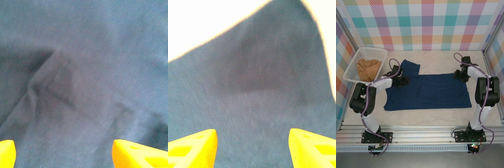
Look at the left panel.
Find: distance between gripper tips and the inside-out t-shirt seen at <95, 57>. No need to be exact.

9 cm.

